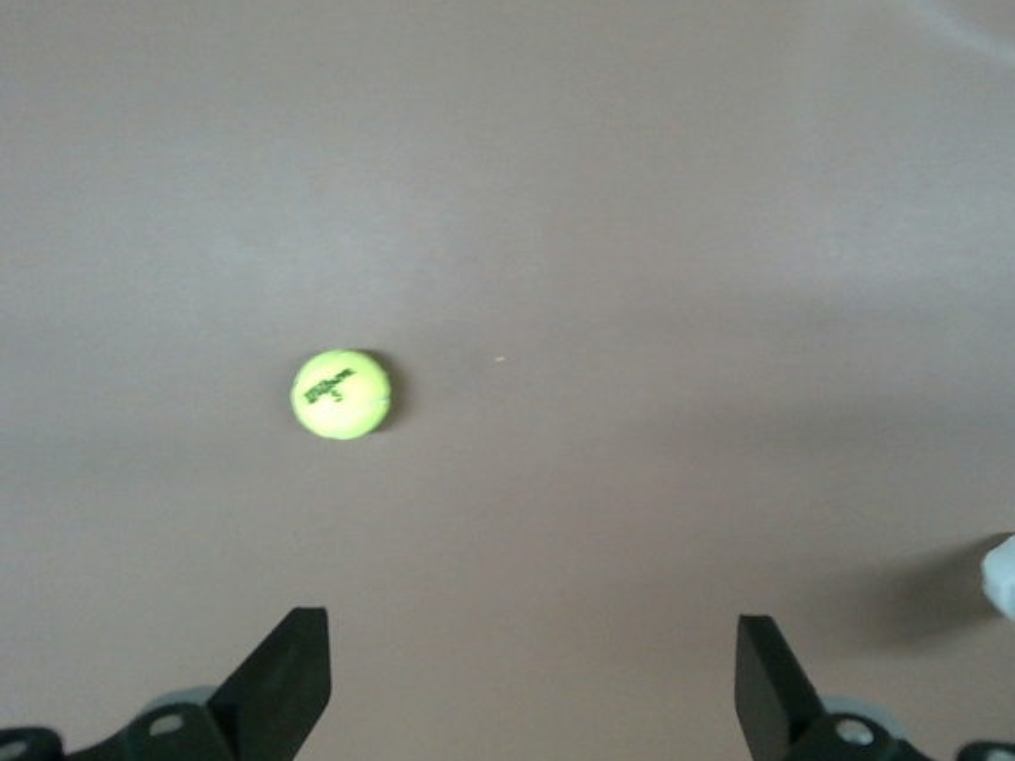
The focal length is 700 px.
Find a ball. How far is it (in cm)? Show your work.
Position in the image: (340, 393)
Opposite edges: (292, 394), (390, 394)
Span in pixels = 390 − 292 = 98 px
Real span ≈ 7.1 cm
Distance = focal length × real span / span in pixels = 700 × 7.1 / 98 = 50.7 cm
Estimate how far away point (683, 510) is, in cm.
58.6
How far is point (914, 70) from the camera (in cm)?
53.6
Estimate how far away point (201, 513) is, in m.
0.579
